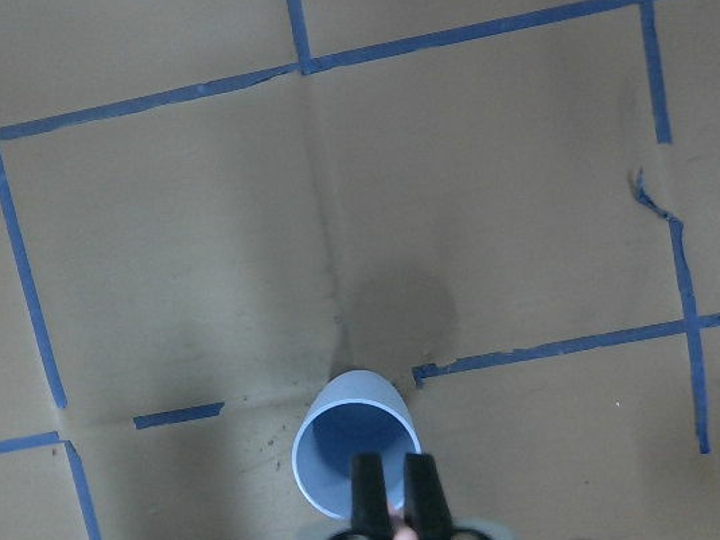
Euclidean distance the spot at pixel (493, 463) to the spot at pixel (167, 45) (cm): 39.8
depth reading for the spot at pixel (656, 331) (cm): 46.4
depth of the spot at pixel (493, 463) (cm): 48.3
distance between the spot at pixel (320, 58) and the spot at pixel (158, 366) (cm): 26.5
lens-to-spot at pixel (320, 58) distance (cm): 44.7
